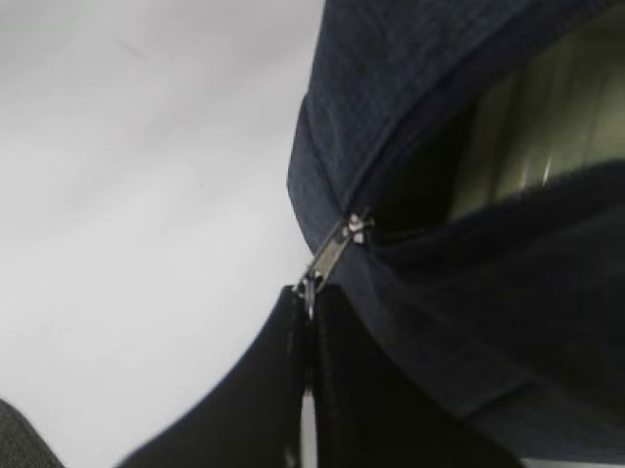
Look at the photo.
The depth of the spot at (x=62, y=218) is 0.230 m.
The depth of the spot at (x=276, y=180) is 0.240 m.
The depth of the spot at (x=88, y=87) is 0.270 m.
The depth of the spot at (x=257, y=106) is 0.263 m.
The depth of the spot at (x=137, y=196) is 0.236 m.
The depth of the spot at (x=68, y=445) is 0.185 m.
